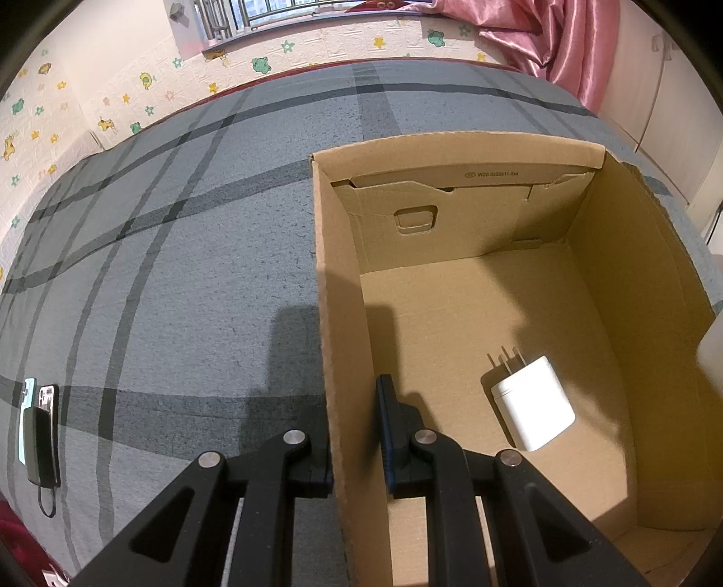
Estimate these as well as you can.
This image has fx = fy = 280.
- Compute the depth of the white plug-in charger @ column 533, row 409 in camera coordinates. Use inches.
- I'd estimate 5.3 in.
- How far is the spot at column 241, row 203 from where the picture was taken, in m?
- About 0.297 m from the camera.
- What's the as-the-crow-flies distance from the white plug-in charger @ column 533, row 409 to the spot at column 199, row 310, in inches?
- Somewhere around 10.8 in.
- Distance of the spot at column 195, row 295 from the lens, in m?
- That's 0.239 m.
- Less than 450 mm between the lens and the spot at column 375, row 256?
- Yes.
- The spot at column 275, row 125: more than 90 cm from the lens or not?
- No.
